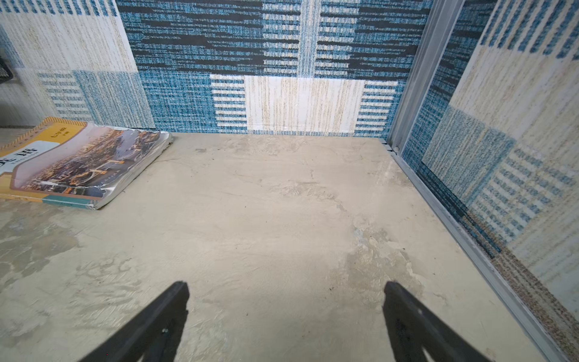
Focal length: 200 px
**Question:** Distance of the yellow textbook seen at <73, 162> from the gripper fingertips? In cm, please. Round it.
**Answer:** The gap is 41 cm.

